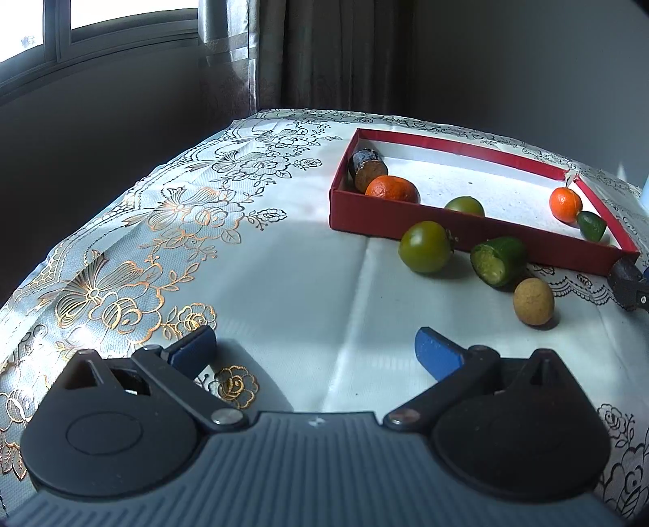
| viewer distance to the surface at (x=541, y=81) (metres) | 0.766 |
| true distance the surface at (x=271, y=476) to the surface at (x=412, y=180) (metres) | 0.305 |
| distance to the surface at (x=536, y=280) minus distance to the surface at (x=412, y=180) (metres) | -0.148 |
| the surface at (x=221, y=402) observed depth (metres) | 0.067 |
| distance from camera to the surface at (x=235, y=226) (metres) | 0.235 |
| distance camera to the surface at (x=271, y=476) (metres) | 0.043 |
